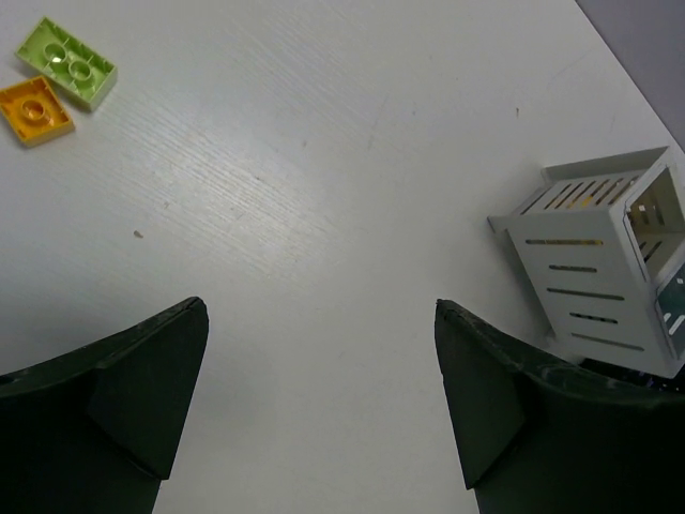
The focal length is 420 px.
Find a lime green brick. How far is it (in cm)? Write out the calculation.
Pixel: (50, 50)
Edges: (55, 81), (83, 44)
Apparent size = sqrt((83 - 55)^2 + (81 - 44)^2) = 46 px
Physical size ≈ 3.1 cm
Depth = focal length * physical size / apparent size = 420 * 3.1 / 46 = 28.3 cm
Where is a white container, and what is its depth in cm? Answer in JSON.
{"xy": [597, 236], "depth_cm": 35.8}
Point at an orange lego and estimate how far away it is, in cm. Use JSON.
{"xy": [29, 104], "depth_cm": 26.3}
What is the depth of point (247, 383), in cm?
34.9
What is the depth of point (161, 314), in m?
0.123
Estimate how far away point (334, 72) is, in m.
0.368
